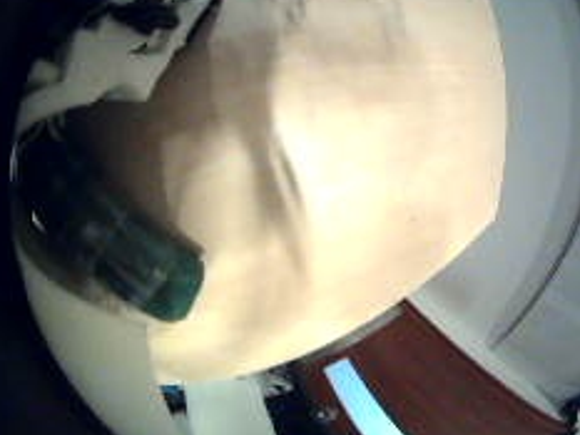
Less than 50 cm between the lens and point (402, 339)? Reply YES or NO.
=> NO
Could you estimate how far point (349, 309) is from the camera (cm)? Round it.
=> roughly 11 cm
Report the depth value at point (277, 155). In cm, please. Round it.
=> roughly 6 cm
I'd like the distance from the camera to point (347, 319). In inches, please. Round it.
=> roughly 5 in
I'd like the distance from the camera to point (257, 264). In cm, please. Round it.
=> roughly 8 cm
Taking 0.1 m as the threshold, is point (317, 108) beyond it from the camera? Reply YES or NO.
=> NO
